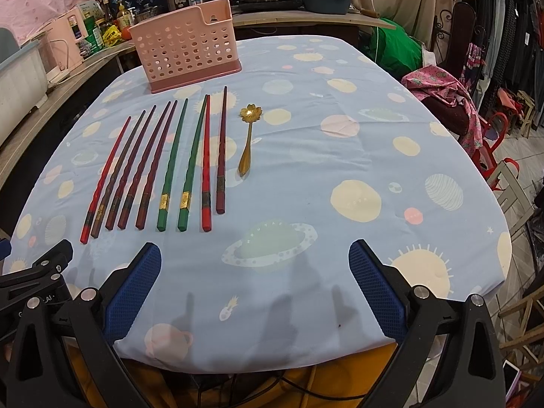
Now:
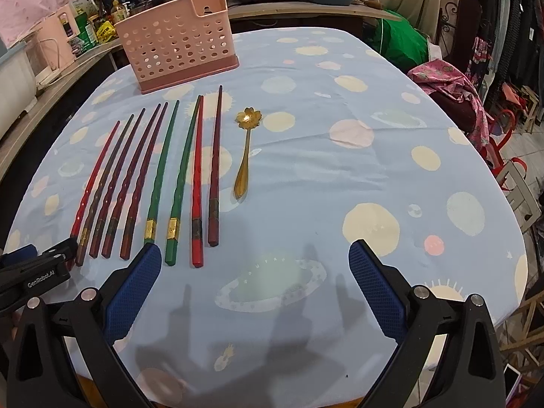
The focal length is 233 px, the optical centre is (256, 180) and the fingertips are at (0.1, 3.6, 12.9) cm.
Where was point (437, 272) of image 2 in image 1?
[417, 238]
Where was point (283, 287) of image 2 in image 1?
[280, 245]
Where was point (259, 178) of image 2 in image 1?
[259, 160]
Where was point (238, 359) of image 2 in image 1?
[240, 311]
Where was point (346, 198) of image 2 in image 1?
[333, 176]
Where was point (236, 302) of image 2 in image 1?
[240, 258]
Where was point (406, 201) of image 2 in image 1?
[388, 179]
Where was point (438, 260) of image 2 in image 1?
[418, 228]
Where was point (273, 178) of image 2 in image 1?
[272, 160]
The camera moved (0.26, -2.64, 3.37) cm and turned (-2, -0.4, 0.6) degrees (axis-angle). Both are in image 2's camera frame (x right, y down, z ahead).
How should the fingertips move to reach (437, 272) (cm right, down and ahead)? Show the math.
In image 1: (417, 238)
Lens distortion: too large to triangulate
Depth ≈ 12.3 cm
Right of the camera ≈ 13.5 cm
Down from the camera ≈ 6.8 cm
From the fingertips = (right, down, depth) − fingertips = (13.5, 6.8, 12.3) − (0.1, 3.6, 12.9) = (13.4, 3.2, -0.6) cm
Between the fingers? no
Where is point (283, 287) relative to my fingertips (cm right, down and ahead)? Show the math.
In image 1: (280, 245)
Lens distortion: too large to triangulate
Depth ≈ 14.1 cm
Right of the camera ≈ 1.8 cm
Down from the camera ≈ 7.1 cm
From the fingertips = (right, down, depth) − fingertips = (1.8, 7.1, 14.1) − (0.1, 3.6, 12.9) = (1.7, 3.5, 1.2) cm
Between the fingers? no
